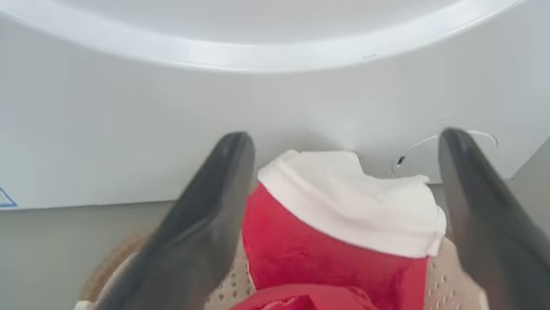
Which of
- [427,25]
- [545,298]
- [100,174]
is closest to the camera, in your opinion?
[545,298]

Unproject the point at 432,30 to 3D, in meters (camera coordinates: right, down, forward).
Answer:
(0.101, -0.079, 0.284)

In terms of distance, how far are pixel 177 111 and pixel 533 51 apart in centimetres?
25.1

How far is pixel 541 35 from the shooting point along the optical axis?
0.930 feet

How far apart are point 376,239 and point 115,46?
20.5 cm

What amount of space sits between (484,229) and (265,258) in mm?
267

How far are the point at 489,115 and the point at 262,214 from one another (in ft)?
0.653

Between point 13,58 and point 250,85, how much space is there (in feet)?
0.445

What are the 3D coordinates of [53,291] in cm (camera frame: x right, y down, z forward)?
(-18.4, 11.1, 44.7)

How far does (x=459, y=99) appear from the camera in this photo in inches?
13.56

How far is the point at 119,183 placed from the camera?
423 millimetres

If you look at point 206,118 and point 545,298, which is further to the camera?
point 206,118

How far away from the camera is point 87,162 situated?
388 millimetres

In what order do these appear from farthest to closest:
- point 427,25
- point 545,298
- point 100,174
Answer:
point 100,174 > point 427,25 > point 545,298

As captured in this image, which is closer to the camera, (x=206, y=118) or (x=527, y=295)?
(x=527, y=295)

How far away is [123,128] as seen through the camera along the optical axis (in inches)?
13.80

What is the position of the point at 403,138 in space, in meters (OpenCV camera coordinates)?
(0.107, -0.013, 0.387)

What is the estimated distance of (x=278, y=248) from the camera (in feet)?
1.078

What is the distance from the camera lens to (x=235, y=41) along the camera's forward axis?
297mm

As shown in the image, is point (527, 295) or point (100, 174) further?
point (100, 174)

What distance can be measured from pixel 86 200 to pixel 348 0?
0.978ft

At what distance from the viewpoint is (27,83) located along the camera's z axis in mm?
301

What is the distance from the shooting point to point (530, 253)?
0.064m
